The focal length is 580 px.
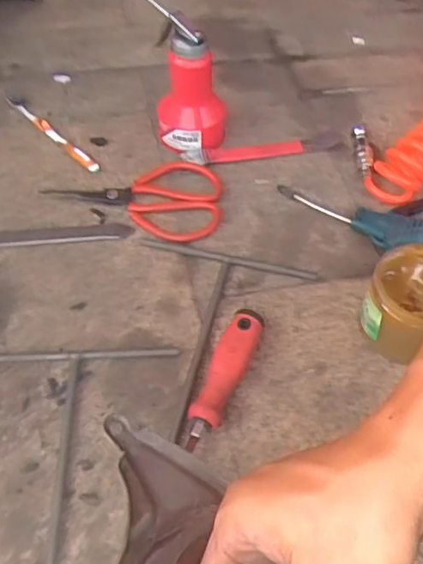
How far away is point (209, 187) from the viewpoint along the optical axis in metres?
0.64

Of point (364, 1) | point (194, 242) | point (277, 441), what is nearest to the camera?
point (277, 441)

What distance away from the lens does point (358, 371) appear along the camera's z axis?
52.1 cm

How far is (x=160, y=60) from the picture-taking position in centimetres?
74.0

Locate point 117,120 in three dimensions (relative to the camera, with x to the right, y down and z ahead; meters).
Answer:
(-0.112, -0.192, 0.706)

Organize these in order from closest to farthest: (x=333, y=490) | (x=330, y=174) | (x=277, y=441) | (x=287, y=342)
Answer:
(x=333, y=490), (x=277, y=441), (x=287, y=342), (x=330, y=174)

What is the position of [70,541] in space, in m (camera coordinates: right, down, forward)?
(-0.103, 0.191, 0.433)

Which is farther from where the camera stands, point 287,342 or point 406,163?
point 406,163

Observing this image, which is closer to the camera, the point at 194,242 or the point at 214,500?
the point at 214,500

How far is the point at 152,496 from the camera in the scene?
0.31 m

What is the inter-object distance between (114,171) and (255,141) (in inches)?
6.62

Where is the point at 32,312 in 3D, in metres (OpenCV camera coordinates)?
(-0.166, 0.029, 0.551)

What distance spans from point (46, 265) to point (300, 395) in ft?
0.91

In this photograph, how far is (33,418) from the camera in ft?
1.60

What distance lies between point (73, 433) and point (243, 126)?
0.41 m

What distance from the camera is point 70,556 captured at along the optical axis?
1.400 feet

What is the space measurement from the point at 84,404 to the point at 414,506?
332 millimetres

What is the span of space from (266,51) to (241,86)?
8.3 centimetres

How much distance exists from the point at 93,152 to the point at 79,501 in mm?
387

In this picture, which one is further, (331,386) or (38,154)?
(38,154)

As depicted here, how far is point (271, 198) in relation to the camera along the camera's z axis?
64.1 centimetres

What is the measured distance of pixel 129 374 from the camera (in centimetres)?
51.4

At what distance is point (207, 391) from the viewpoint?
0.48 meters
